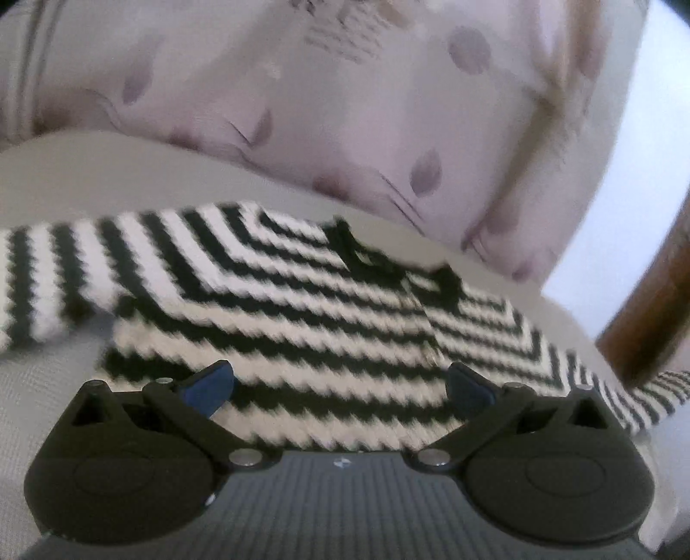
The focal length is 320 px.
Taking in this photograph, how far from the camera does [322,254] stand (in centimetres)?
31.1

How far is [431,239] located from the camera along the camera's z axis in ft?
1.82

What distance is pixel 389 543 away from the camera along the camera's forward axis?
38 mm

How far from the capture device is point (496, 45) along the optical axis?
0.35 m

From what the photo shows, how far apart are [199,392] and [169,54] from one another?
518 mm

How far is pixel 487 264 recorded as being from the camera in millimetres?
577

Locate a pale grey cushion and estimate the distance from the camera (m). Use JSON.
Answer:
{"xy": [130, 181], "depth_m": 0.293}

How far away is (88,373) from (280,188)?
37.8cm

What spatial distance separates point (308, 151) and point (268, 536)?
1.564 ft

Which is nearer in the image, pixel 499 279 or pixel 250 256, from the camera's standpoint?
pixel 250 256

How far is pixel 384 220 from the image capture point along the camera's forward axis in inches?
20.46

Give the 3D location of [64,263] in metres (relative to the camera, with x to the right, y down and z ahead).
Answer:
(-0.191, -0.018, 0.167)

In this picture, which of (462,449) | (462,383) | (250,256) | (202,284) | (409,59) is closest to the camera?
(462,449)

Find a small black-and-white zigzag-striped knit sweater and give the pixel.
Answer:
[276, 315]

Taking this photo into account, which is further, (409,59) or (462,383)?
(409,59)

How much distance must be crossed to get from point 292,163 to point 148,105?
0.882 feet

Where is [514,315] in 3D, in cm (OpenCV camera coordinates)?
(25.5, 3.8, 41.0)

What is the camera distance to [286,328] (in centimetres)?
20.5

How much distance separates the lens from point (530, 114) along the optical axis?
0.42 meters
